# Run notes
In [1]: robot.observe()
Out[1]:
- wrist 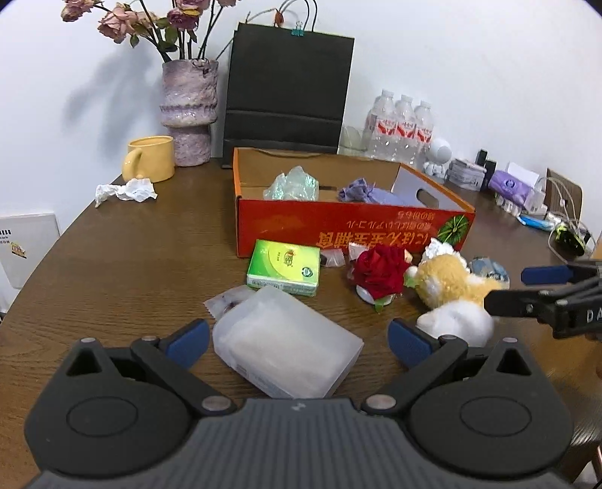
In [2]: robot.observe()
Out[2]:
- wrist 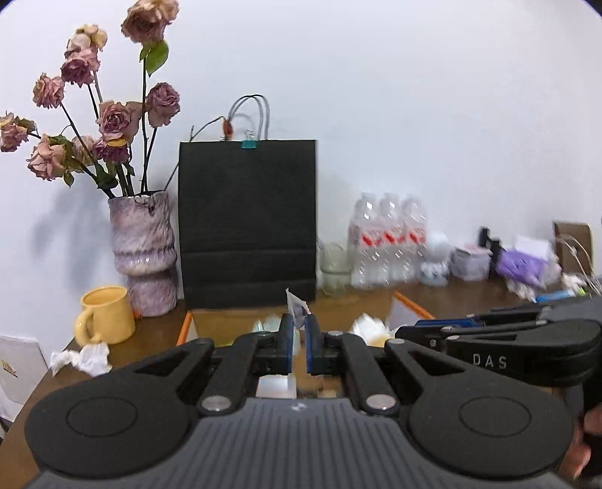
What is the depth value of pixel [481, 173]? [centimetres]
69 cm

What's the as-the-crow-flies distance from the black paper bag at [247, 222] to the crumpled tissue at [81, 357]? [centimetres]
36 cm

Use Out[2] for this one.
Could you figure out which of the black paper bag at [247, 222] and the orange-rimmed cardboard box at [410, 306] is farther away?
the black paper bag

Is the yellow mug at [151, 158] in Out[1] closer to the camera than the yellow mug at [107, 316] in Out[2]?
no

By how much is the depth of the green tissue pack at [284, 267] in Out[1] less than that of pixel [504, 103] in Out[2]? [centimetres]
39 cm

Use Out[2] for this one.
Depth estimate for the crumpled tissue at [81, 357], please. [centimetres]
31 cm

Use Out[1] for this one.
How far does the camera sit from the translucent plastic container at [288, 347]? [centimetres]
17 cm

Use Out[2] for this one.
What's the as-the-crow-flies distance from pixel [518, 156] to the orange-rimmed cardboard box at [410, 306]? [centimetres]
78 cm

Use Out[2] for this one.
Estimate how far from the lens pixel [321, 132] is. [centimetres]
58 cm

